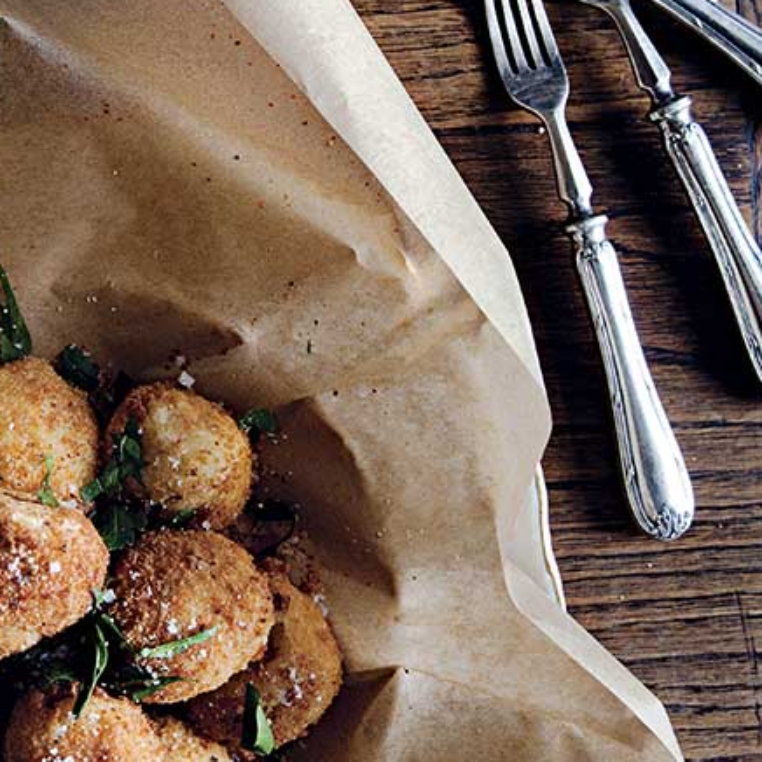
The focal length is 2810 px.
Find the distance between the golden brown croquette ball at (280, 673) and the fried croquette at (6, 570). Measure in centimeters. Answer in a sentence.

That's roughly 8.4 centimeters.

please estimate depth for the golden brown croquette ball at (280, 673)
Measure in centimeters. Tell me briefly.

74.3 centimeters from the camera.

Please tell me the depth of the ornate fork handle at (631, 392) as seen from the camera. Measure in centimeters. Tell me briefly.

Depth: 76.4 centimeters.

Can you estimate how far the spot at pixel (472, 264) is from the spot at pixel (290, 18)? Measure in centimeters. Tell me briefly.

Straight line: 7.9 centimeters.

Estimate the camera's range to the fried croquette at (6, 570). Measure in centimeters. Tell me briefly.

Roughly 70.9 centimeters from the viewpoint.

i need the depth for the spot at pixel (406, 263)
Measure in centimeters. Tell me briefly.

73.0 centimeters, roughly.

